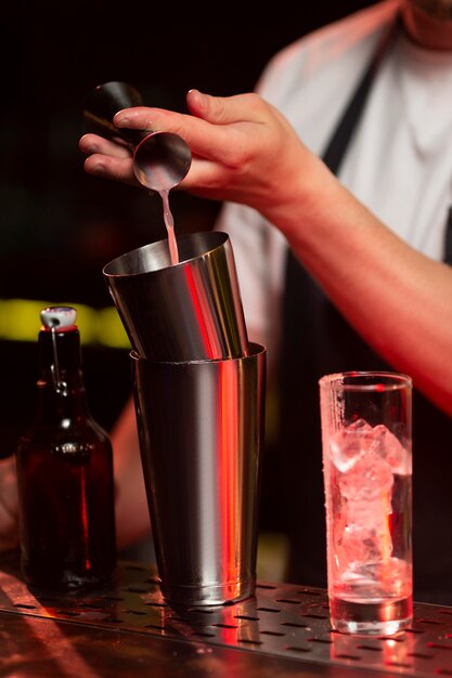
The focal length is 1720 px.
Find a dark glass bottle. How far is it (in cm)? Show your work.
Pixel: (64, 471)
Edges: (57, 307), (70, 588)
Size in the image = √((70 − 57)² + (588 − 307)²) = 281 px
Real size ≈ 20.5 cm
Depth = focal length × real size ÷ size in the image = 1720 × 20.5 ÷ 281 = 125.5 cm
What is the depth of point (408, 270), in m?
1.444
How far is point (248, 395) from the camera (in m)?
1.173
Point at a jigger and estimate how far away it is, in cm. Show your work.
Pixel: (142, 144)
Edges: (93, 90), (180, 181)
Size in the image = √((180 − 93)² + (181 − 90)²) = 126 px
Real size ≈ 8.6 cm
Depth = focal length × real size ÷ size in the image = 1720 × 8.6 ÷ 126 = 117.4 cm
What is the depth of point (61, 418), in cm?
124.4
